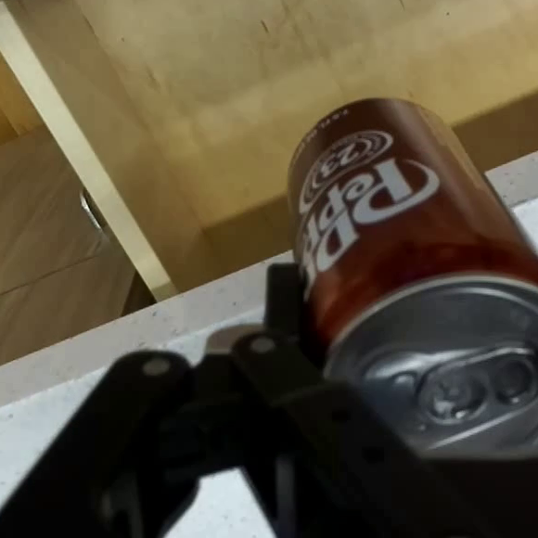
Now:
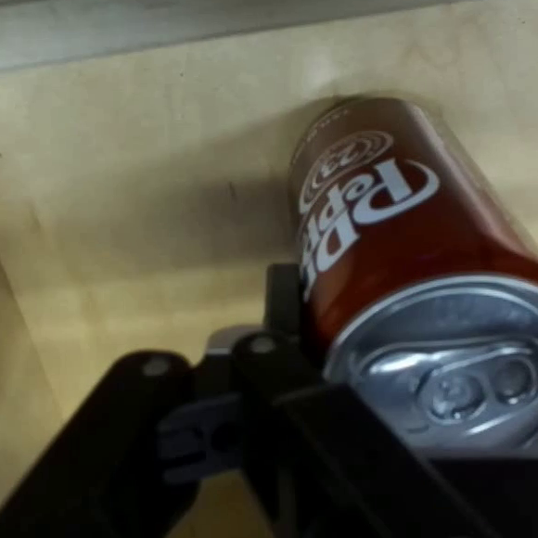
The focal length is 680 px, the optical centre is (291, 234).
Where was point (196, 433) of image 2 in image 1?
on the gripper
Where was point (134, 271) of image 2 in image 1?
[222, 99]
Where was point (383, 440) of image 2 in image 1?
on the gripper
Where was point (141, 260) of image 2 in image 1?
[225, 90]
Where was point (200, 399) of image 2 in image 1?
on the gripper
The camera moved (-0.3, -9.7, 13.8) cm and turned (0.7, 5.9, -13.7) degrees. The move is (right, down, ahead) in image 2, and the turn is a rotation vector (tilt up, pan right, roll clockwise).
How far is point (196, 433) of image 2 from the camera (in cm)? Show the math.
In image 1: it moves with the camera, so can't triangulate
Depth by eye: about 11.7 cm
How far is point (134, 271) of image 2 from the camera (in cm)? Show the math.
In image 1: (222, 99)
Lens distortion: small
With the camera's turn undone = (222, 99) rotated by (-0.7, -5.9, 13.7) degrees = (185, 85)
Disparity in y = 85 - 271 = -186 px
Pixels from centre = 85 - 234 = -149 px
Depth = (focal length * move down - pixels from centre * move ahead) / disparity = (680 * (-9.7) - (-149) * 13.8) / (-186) = (-6596 - (-2056.2)) / (-186) = -4539.8 / (-186) = 24.4 cm
